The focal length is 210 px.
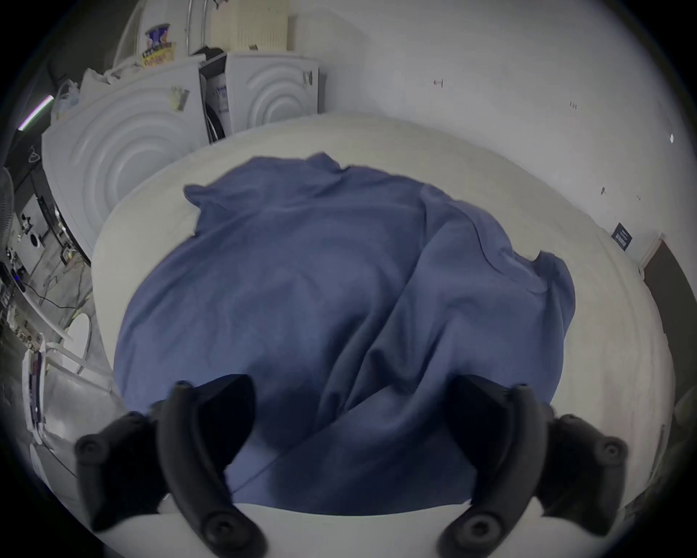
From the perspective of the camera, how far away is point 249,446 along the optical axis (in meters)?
0.091

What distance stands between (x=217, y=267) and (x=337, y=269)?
0.116 m

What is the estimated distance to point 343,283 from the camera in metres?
0.164

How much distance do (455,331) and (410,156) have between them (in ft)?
1.095

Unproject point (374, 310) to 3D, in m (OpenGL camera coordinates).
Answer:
(0.018, -0.023, -0.150)

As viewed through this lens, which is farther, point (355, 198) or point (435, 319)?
point (355, 198)

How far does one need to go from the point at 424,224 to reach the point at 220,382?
0.228 meters

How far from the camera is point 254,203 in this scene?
19.8 centimetres

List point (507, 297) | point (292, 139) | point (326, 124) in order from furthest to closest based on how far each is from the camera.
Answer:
point (326, 124) > point (292, 139) > point (507, 297)

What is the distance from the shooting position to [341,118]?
23.37 inches

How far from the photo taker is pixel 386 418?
10.4cm

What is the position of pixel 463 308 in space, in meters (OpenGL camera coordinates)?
(0.091, -0.023, -0.148)

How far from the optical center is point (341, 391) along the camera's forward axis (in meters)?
0.118

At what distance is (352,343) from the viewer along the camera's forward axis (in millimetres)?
136

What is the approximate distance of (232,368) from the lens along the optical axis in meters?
0.121

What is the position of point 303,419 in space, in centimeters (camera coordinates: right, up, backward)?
(-2.8, -8.7, -10.8)

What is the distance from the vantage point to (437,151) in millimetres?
391

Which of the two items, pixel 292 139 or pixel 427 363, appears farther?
pixel 292 139

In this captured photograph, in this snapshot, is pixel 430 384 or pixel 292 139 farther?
pixel 292 139

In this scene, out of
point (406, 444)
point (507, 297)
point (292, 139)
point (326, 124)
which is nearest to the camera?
point (406, 444)

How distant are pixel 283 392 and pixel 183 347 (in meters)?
0.091

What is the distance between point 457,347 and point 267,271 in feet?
0.540

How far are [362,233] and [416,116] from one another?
99.6 centimetres
